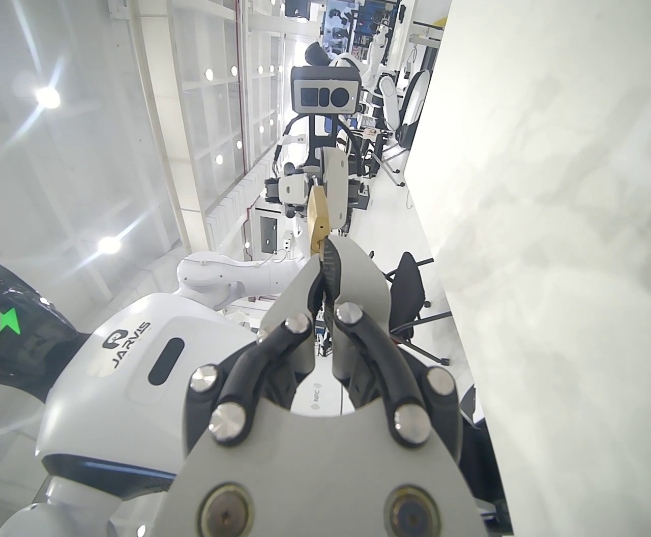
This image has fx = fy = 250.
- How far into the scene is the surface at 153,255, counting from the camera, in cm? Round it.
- About 372 centimetres
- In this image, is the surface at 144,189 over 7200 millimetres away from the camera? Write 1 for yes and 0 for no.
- 0
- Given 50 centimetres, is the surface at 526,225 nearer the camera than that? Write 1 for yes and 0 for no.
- 1
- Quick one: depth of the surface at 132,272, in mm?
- About 3384 millimetres
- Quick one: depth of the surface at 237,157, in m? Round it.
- About 5.25 metres
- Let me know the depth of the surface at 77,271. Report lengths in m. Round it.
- About 2.65 metres
